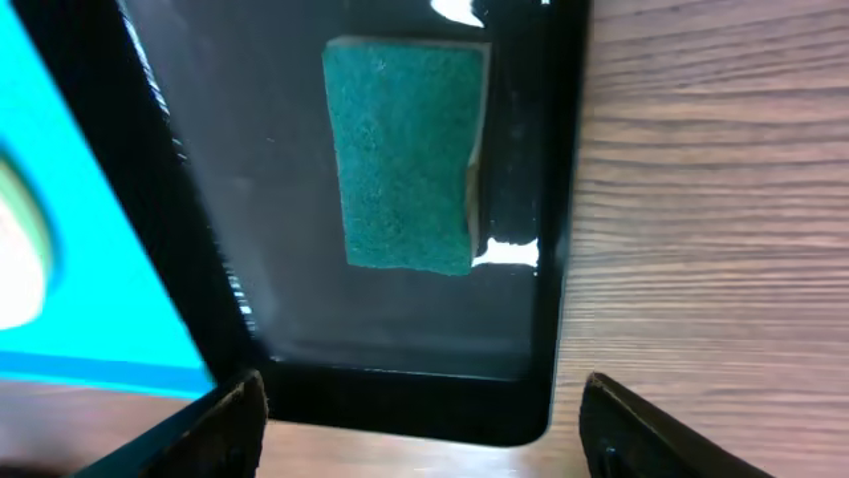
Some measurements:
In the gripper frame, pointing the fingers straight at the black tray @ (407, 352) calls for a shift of 1 cm left and 10 cm down.
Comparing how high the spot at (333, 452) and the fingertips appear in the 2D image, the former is lower.
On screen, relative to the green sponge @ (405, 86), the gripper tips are lower.
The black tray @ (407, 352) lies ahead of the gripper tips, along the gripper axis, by 14 cm.
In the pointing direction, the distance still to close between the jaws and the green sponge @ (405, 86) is 8 cm.
